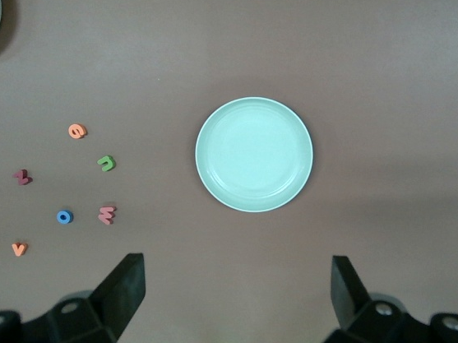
Prompt: Depth to the green plate at pixel (254,154), please.
a. 56 centimetres b. 84 centimetres
Response: a.

Prompt: Does the green plate at pixel (254,154) fit in 31 centimetres of space side to side?
a. No b. Yes
Response: b.

